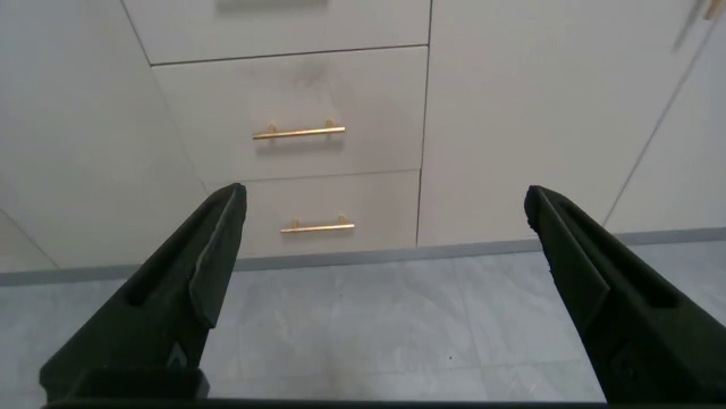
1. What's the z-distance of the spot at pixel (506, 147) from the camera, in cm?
72.3
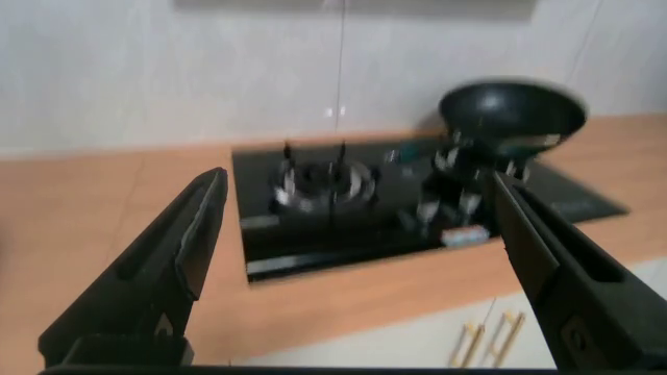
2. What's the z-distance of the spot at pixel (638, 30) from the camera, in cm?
103.9
